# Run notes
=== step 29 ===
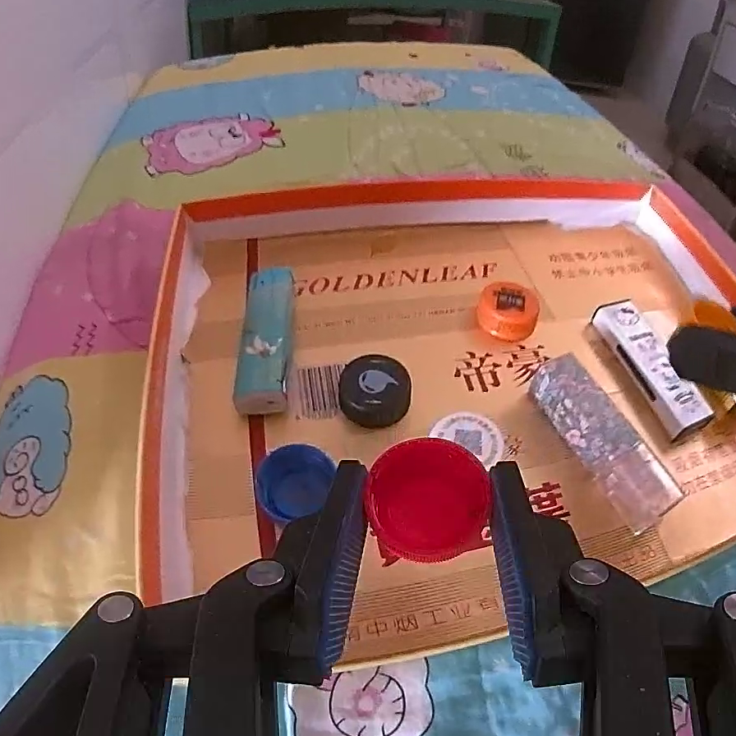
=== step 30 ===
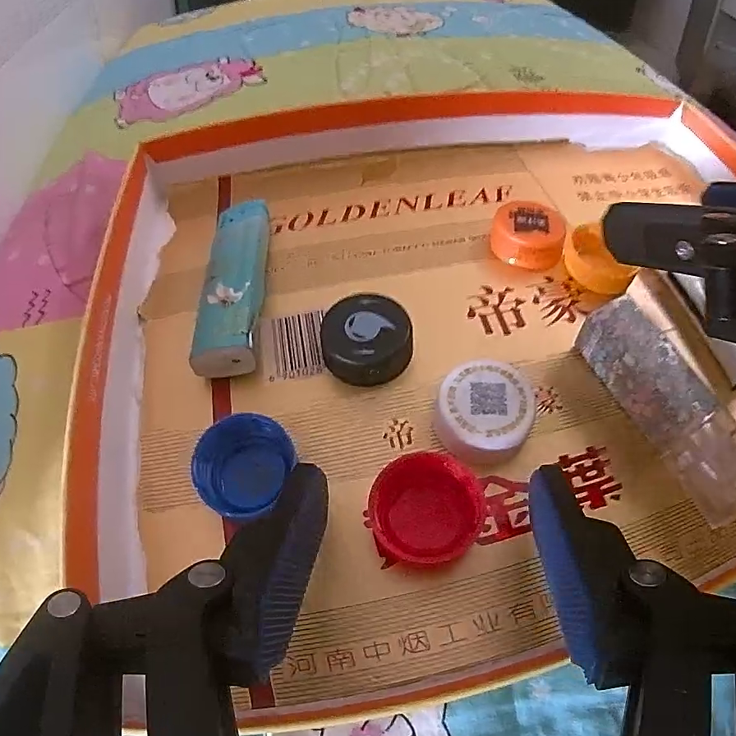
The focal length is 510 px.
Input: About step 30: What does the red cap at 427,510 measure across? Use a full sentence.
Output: A grasp on the red cap at 427,510 requires a jaw opening of about 1.2 inches.
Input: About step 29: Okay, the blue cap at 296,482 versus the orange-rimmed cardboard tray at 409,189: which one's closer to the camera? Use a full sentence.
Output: Of the blue cap at 296,482 and the orange-rimmed cardboard tray at 409,189, the shallower in depth is the blue cap.
